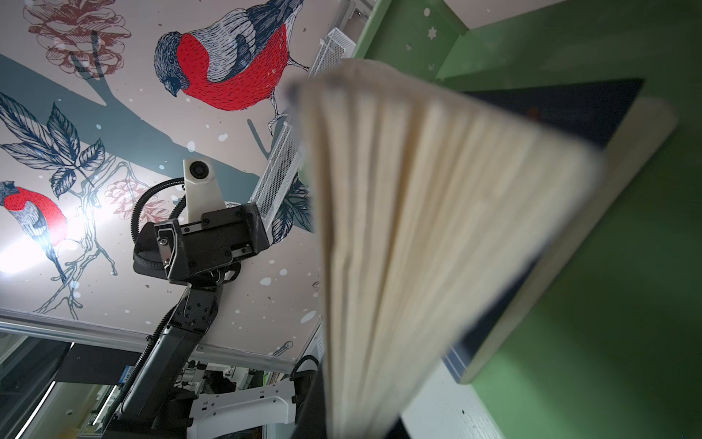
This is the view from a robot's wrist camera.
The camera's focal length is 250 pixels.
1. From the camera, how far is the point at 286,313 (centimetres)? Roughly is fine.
84 cm
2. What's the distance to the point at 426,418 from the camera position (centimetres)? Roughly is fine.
42 cm
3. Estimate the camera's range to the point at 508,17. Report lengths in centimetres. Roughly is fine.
19 cm
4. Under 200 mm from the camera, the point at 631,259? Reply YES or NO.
YES
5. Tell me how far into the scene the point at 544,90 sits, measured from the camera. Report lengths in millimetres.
110 mm
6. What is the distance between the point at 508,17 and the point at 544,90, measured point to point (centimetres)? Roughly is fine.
12 cm
